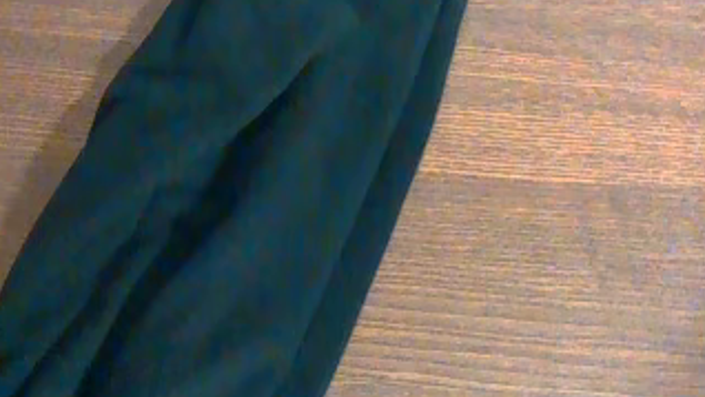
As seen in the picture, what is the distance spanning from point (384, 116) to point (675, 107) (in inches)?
5.93

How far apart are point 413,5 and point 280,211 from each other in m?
0.12

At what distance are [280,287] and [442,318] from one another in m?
0.08

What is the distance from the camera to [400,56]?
14.04 inches

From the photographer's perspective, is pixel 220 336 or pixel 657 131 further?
pixel 657 131

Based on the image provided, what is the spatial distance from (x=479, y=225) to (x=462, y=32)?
0.10 metres

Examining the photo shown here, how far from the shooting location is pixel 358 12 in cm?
35.2

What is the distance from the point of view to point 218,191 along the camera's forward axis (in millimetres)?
338

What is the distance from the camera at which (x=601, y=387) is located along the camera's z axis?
34.2 centimetres

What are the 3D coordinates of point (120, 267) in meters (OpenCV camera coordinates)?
(-0.108, 0.032, 0.334)

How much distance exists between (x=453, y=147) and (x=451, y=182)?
1.8cm

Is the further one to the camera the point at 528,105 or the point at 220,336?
the point at 528,105

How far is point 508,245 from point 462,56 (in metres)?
0.10

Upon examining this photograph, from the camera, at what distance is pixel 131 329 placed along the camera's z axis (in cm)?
32.6

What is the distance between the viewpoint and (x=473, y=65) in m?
0.37

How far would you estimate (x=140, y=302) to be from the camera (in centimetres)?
32.9

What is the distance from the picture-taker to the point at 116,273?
33.4 cm

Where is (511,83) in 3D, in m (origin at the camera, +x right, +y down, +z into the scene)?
(0.080, -0.058, 0.373)

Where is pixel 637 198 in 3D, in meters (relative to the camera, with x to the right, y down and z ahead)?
(0.143, 0.000, 0.362)

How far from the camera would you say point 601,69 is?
0.38 meters

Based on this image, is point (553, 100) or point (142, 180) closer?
point (142, 180)
